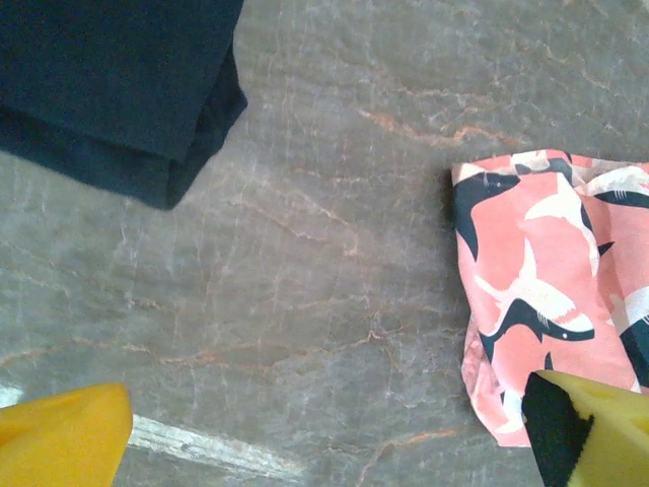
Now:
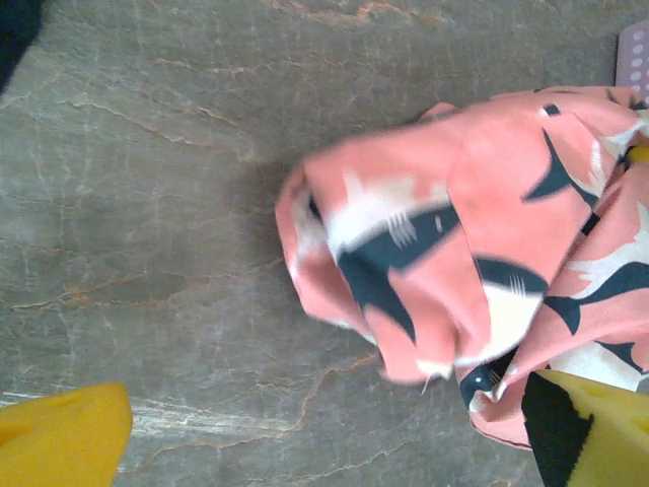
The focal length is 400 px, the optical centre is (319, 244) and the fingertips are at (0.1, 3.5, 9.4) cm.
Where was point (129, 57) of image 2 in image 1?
[277, 167]
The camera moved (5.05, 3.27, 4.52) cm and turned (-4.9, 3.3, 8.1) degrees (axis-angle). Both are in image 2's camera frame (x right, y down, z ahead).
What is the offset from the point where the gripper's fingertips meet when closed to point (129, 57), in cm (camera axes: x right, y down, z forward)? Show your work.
In image 1: (277, 167)
Lens distortion: small
Corrected for the turn = (277, 167) rotated by (4.9, -3.3, -8.1) degrees = (239, 139)
Shift in x = 239 - 129 = 110 px
Pixels from centre = 239 - 319 = -80 px
Depth = (focal length · move right - pixels from centre · move ahead) / shift = (400 · 5.05 - (-80) · 4.52) / 110 = (2020 - (-361.6)) / 110 = 2381.6 / 110 = 21.7 cm
Right of the camera ≈ -10.4 cm
Down from the camera ≈ -10.2 cm
Offset = (right, down, depth) - fingertips = (-10.4, -10.2, 21.7) - (0.1, 3.5, 9.4) = (-10.5, -13.7, 12.3) cm
Between the fingers? no
